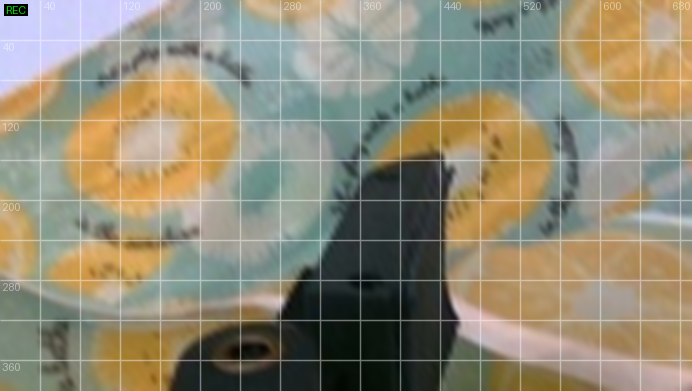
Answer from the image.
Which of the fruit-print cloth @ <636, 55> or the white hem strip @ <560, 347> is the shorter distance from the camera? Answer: The white hem strip.
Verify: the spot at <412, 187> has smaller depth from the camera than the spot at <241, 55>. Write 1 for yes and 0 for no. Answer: 1
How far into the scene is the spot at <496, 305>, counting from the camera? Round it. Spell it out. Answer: Fifteen centimetres.
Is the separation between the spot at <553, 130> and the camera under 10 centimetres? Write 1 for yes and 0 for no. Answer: 0
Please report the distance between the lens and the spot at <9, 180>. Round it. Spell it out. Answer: Twenty-six centimetres.
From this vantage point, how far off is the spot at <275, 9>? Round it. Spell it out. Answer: Twenty-eight centimetres.
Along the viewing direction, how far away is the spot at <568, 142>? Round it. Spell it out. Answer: Twenty-one centimetres.
